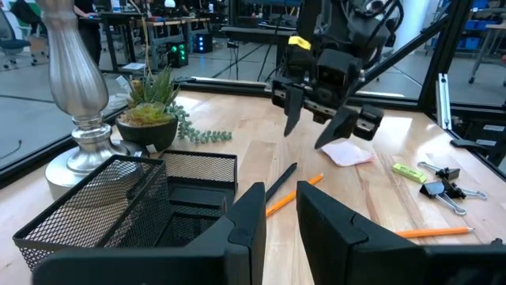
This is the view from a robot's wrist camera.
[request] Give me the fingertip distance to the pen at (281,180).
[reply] 275 millimeters
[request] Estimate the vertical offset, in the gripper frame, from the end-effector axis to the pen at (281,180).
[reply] 124 millimeters down
